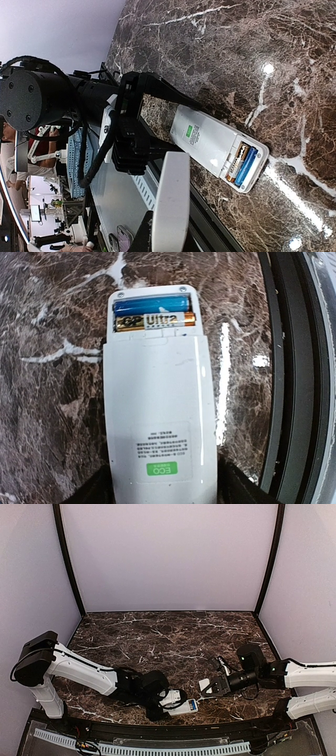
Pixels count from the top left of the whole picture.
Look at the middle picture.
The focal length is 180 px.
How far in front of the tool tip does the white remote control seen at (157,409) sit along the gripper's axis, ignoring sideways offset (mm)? Approx. 8 millimetres.
